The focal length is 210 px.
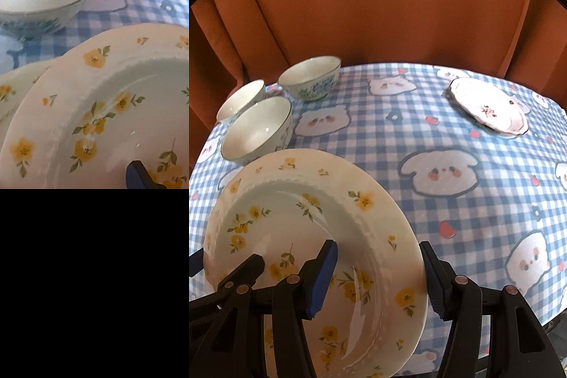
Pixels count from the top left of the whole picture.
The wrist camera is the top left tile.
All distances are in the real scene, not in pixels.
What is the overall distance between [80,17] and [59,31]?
3.7cm

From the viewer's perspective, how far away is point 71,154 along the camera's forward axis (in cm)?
10.6

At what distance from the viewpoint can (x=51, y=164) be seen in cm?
9.5

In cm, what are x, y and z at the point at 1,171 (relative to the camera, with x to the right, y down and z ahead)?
(-4.3, 3.6, 8.9)

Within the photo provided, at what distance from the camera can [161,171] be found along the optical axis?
127 mm

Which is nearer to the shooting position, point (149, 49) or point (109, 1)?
point (149, 49)

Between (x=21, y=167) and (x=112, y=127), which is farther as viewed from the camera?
(x=112, y=127)

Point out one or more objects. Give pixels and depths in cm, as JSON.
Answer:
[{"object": "yellow-flowered plate", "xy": [133, 142], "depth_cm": 12.6}]

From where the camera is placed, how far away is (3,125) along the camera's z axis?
15.6cm

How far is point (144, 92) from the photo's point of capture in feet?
0.415

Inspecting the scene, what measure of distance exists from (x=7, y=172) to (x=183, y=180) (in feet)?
0.367

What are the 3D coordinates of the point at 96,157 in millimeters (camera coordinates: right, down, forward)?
(1, 35, 116)

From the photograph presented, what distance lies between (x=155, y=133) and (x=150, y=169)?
0.023m

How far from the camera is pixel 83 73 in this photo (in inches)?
4.35

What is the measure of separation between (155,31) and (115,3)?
17.7 centimetres

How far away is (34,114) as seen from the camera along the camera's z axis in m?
0.100

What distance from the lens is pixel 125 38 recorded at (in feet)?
0.397
